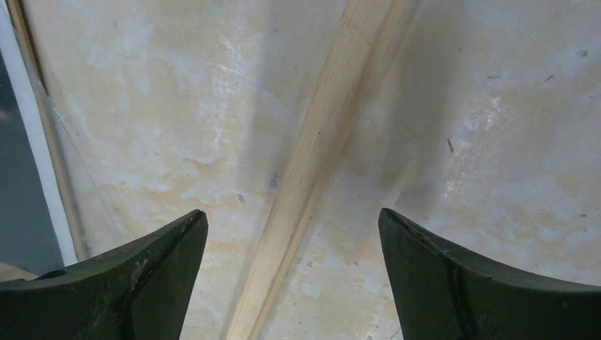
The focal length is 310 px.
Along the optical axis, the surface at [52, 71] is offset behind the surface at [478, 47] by 6 centimetres.
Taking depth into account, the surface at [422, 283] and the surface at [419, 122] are 7 centimetres apart.
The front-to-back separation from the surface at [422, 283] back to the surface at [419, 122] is 4 centimetres.
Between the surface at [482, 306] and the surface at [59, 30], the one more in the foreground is the surface at [482, 306].
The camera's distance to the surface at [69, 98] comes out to 19 centimetres.
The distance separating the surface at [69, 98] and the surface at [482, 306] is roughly 23 centimetres.
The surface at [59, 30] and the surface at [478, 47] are 22 centimetres apart.
